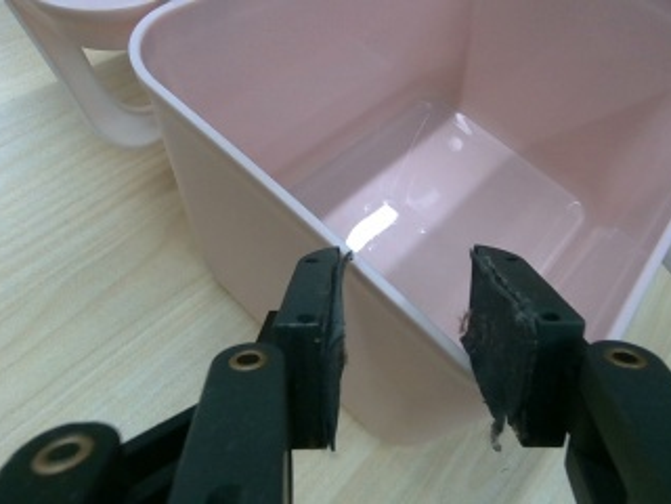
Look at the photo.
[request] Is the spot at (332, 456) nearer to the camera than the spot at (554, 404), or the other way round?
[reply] spot at (554, 404)
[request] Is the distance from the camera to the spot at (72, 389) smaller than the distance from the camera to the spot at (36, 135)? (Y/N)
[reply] Y
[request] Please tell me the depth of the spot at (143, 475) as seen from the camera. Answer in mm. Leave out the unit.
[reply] 62
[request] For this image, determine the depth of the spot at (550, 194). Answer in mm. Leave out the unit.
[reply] 286
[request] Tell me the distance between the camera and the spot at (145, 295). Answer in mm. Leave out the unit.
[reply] 231
